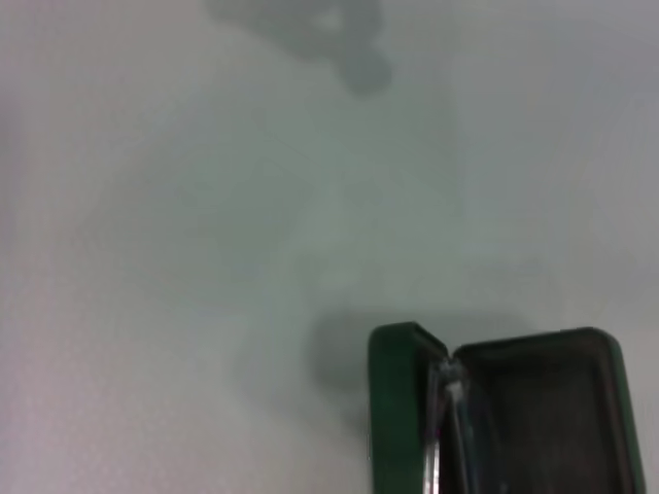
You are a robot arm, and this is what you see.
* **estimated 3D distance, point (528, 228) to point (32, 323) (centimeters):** 23.7
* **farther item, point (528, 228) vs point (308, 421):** point (528, 228)
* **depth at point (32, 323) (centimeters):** 24.1
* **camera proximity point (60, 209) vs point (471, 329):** point (60, 209)
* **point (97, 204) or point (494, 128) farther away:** point (494, 128)
